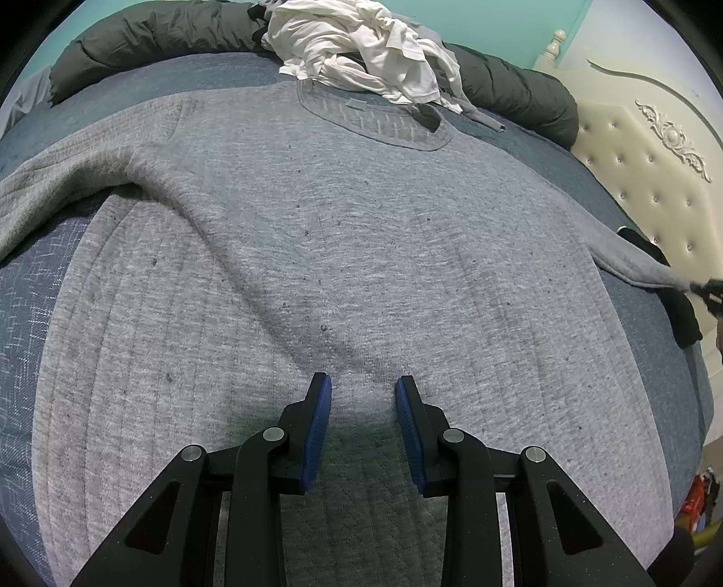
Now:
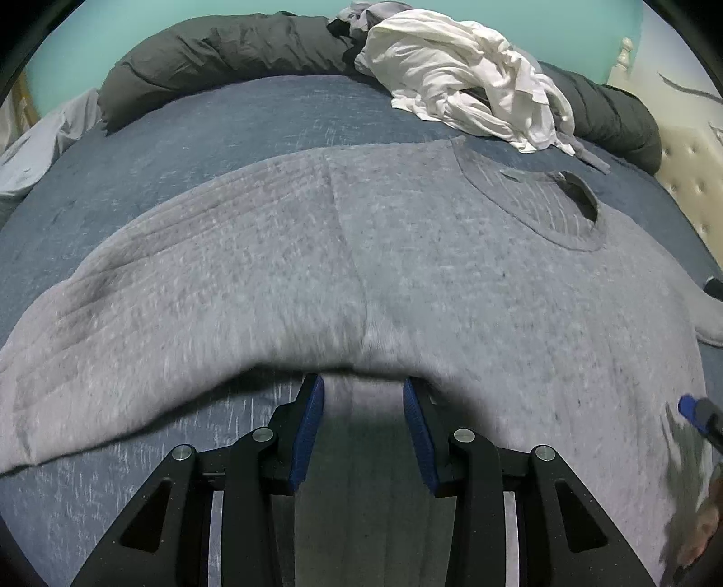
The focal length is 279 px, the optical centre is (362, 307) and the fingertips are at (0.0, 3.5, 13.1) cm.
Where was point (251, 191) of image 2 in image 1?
[129, 120]
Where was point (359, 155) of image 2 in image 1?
[213, 94]
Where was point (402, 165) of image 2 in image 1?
[246, 99]
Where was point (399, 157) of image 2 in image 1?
[246, 95]
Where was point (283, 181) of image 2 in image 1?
[151, 112]
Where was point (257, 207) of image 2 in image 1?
[130, 128]
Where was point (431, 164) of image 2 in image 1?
[271, 97]
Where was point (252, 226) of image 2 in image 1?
[121, 138]
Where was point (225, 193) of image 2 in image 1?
[113, 123]
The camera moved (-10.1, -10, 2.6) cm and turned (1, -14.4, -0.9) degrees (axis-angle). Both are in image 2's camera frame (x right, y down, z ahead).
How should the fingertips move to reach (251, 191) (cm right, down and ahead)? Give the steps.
Same point in image 1: (129, 120)
Lens distortion: too large to triangulate
Depth ≈ 18.1 cm
Right of the camera ≈ -8.2 cm
Down from the camera ≈ -8.5 cm
Offset = (right, down, depth) − fingertips = (-8.2, -8.5, 18.1) − (0.0, 3.5, 13.1) = (-8.2, -12.0, 5.0) cm
Between the fingers? no
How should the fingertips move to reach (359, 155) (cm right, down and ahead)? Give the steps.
Same point in image 1: (213, 94)
Lens distortion: too large to triangulate
Depth ≈ 22.0 cm
Right of the camera ≈ -0.2 cm
Down from the camera ≈ -13.5 cm
Offset = (right, down, depth) − fingertips = (-0.2, -13.5, 22.0) − (0.0, 3.5, 13.1) = (-0.2, -17.0, 8.9) cm
Between the fingers? no
